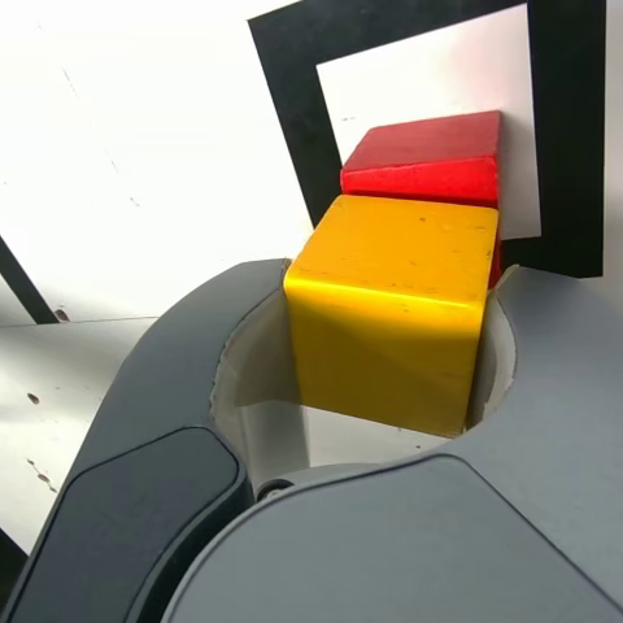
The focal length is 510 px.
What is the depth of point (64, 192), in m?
0.228
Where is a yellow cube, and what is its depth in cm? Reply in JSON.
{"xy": [386, 282], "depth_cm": 10.3}
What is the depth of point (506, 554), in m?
0.053
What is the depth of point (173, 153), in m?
0.197
